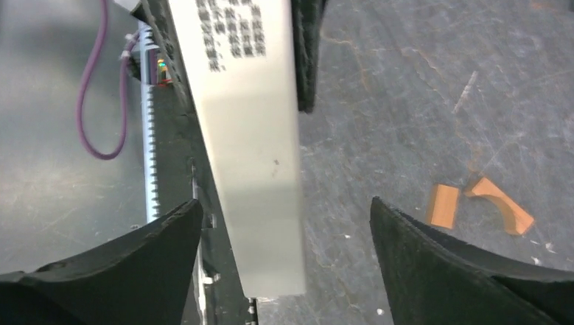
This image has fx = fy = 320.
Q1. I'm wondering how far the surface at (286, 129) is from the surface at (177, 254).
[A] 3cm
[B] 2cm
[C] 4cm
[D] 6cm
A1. [D] 6cm

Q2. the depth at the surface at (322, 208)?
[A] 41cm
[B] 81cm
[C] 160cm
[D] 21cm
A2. [A] 41cm

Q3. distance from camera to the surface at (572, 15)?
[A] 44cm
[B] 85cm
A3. [A] 44cm

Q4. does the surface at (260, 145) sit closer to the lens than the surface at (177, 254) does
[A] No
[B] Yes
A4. [B] Yes

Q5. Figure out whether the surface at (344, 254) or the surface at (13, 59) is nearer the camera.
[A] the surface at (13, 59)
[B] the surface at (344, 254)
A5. [B] the surface at (344, 254)

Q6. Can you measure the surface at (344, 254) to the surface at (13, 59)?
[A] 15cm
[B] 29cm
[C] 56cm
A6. [C] 56cm

